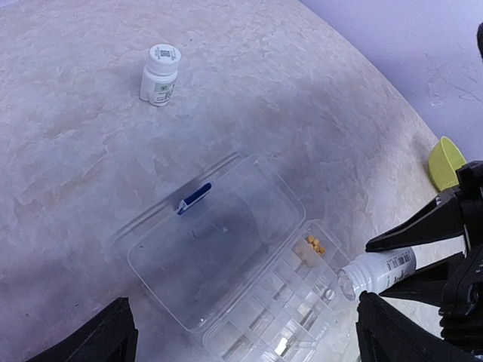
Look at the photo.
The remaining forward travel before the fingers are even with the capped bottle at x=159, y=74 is 14.3 cm.
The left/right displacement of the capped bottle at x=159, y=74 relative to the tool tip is 6.4 cm left.
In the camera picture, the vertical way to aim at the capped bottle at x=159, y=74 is up.
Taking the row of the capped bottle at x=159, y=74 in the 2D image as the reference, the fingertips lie below it.
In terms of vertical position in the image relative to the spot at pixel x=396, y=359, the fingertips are further up.
